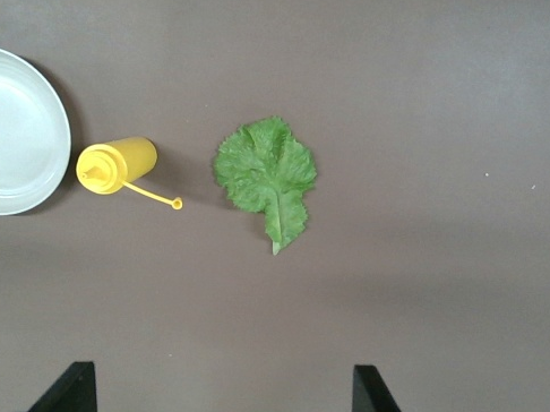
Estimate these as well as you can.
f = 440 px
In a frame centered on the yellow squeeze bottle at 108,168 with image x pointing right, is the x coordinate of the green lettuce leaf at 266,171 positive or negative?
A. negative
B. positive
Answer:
B. positive
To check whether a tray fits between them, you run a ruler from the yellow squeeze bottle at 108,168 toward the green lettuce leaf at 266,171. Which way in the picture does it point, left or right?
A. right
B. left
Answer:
A. right
